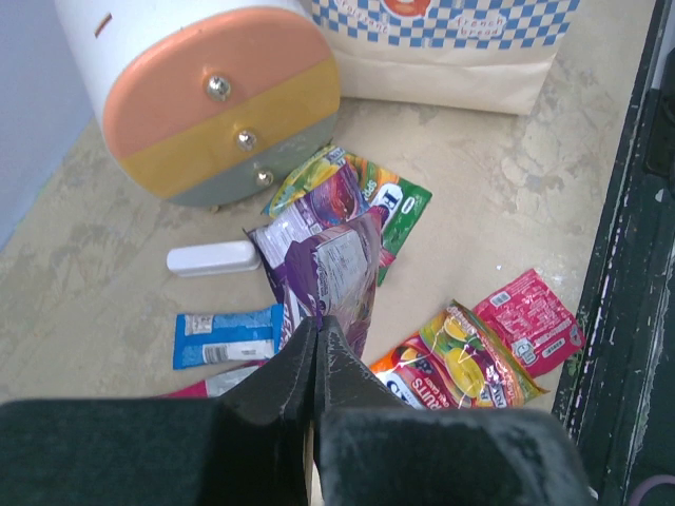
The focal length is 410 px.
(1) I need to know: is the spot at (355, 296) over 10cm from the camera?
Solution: yes
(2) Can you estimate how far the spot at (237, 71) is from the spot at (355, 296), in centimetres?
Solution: That's roughly 25.7cm.
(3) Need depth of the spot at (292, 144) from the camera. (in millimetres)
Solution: It's 465mm away.
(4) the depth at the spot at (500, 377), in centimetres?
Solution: Estimated at 42.4cm.
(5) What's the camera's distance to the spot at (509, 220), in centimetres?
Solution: It's about 50.5cm away.
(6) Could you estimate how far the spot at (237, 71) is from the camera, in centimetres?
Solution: That's 34.1cm.
